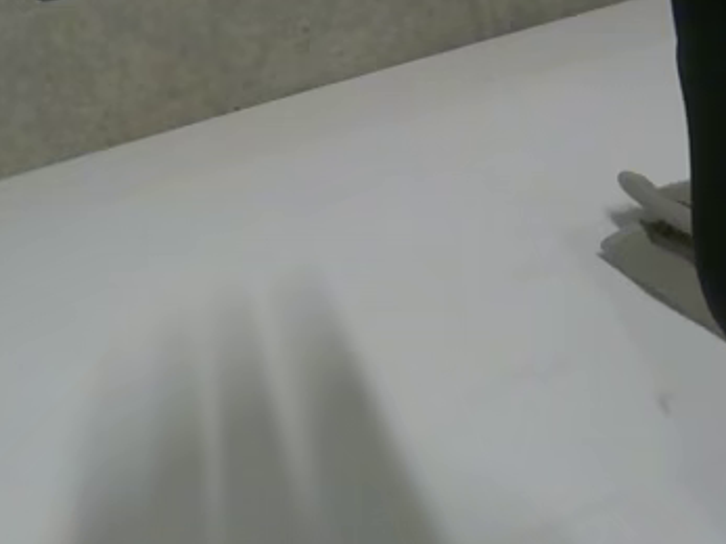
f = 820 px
Quick one: depth of the spot at pixel column 375, row 235? Answer in cm. Digits only.
38.1
Tell me the distance between the camera and the spot at pixel column 40, row 377. Answer in cm. Digits only.
32.9
Using depth, how far is the spot at pixel column 40, row 377 from the spot at pixel column 5, row 170? Answer in cm. Digits only.
39.0
